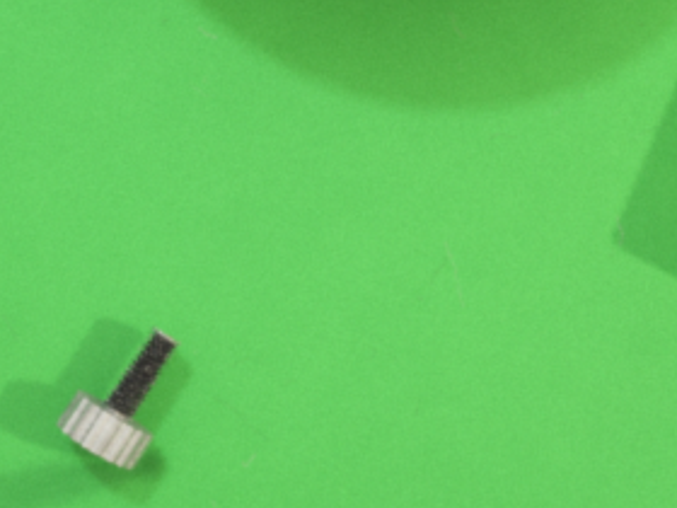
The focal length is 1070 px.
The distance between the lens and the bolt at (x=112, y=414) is twenty-three centimetres.
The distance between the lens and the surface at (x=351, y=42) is twenty-six centimetres.
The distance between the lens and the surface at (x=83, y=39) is twenty-five centimetres.
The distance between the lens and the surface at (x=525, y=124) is twenty-six centimetres.
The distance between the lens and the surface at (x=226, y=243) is twenty-five centimetres.
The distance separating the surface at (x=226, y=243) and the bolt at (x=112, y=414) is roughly five centimetres.
